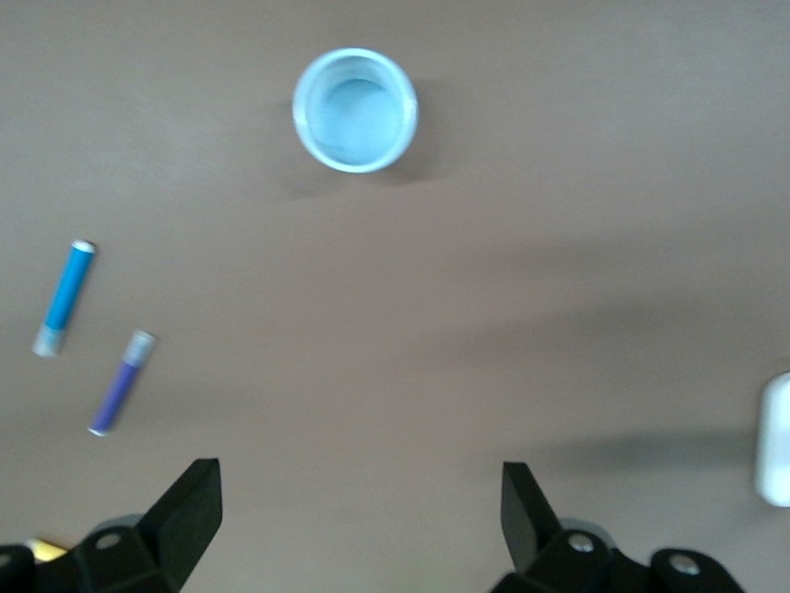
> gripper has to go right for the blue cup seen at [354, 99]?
no
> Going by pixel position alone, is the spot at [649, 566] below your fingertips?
yes
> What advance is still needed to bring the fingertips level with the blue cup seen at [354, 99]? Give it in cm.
31.1 centimetres
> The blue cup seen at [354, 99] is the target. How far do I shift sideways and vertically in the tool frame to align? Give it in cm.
2.7 centimetres left, then 21.2 centimetres up
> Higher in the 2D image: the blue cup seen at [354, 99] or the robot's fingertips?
the blue cup seen at [354, 99]
